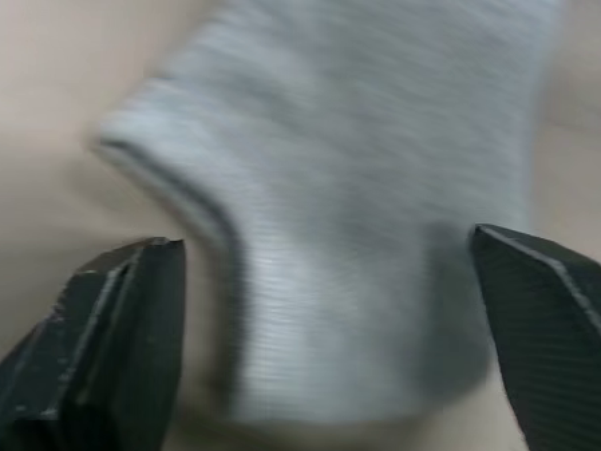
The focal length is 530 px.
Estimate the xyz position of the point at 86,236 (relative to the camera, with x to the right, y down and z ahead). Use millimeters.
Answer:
(-40, 2, 97)

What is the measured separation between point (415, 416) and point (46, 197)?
0.261 feet

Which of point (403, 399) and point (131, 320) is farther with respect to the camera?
point (403, 399)

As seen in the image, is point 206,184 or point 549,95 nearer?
point 206,184

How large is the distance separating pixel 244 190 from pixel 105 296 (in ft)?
0.121

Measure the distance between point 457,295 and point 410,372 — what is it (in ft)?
0.059

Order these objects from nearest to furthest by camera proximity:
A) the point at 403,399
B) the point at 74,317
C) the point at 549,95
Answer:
the point at 74,317
the point at 403,399
the point at 549,95

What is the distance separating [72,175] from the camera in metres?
0.099

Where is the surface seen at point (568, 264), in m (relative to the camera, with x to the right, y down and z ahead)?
(0.037, 0.005, 0.076)

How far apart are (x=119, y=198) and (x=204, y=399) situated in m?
0.040

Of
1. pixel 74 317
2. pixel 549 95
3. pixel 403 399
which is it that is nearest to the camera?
pixel 74 317

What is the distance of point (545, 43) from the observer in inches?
5.16

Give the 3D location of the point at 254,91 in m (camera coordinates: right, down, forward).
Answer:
(-0.009, -0.027, 0.106)

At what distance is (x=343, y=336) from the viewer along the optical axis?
94 millimetres

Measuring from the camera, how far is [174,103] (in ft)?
0.330

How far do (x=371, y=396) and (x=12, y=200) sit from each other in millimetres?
76

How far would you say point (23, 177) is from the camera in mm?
99

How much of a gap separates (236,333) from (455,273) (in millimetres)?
44

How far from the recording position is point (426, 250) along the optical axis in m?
0.104

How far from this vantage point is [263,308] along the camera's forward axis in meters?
0.090

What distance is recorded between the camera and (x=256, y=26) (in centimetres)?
11.0

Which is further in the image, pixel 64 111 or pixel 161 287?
pixel 64 111

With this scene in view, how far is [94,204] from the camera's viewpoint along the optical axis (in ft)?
0.323
